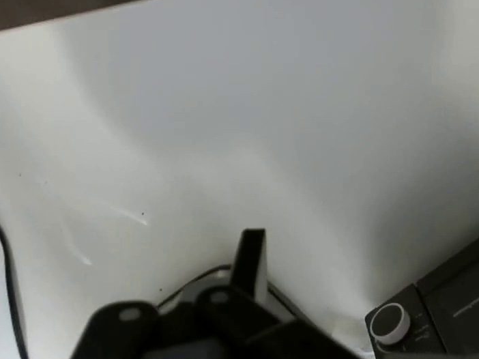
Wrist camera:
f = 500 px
<question>More than 8.2 cm wide: is that true of the knob? Return a boolean.</question>
<answer>false</answer>
<question>What is the depth value of the knob?</question>
<answer>51.4 cm</answer>
